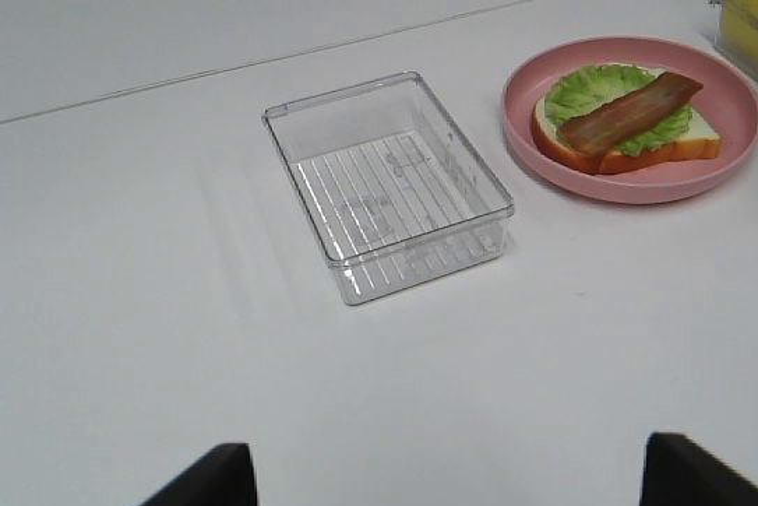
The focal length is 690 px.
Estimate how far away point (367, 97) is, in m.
0.570
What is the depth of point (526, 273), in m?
0.490
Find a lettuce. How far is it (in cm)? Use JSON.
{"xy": [591, 87], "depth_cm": 58.8}
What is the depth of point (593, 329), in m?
0.455
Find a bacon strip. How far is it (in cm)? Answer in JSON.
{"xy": [593, 133], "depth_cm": 54.1}
